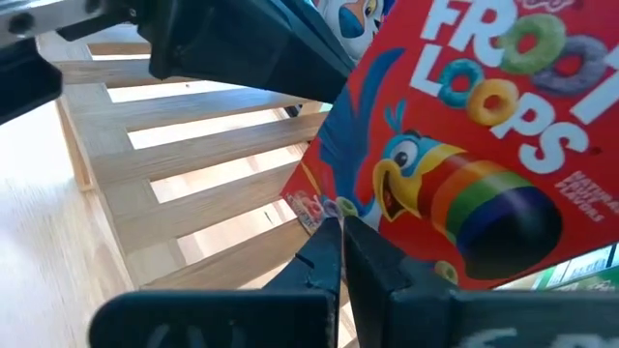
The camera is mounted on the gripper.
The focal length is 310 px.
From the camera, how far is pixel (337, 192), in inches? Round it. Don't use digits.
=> five inches
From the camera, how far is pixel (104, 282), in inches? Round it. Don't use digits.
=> nine inches
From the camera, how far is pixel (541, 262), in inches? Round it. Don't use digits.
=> three inches
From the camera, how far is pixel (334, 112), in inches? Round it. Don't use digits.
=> four inches
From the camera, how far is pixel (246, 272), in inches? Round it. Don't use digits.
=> five inches
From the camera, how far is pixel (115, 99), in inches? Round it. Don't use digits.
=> five inches
